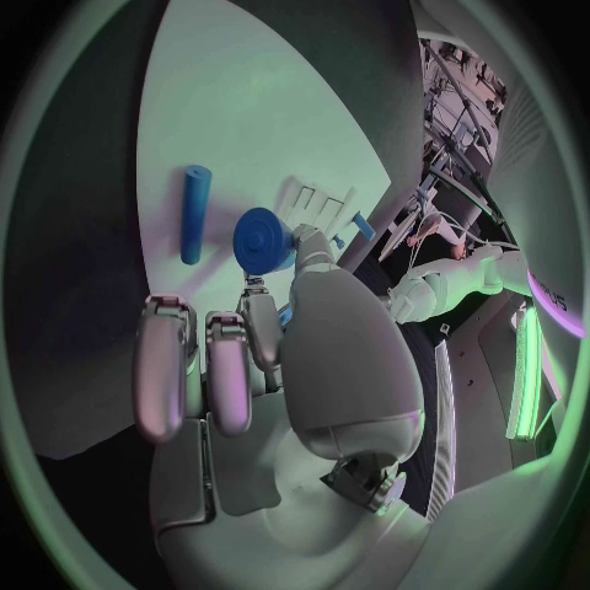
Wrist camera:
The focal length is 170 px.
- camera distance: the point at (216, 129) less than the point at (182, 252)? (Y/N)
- Y
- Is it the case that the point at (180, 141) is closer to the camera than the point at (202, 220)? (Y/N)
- Y
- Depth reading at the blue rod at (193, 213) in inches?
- approximately 3.0 in
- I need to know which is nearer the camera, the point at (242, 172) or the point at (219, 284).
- the point at (242, 172)
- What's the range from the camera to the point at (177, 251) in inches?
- approximately 3.9 in
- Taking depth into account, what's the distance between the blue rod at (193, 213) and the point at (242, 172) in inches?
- approximately 1.6 in
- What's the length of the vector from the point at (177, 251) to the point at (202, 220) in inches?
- approximately 1.4 in
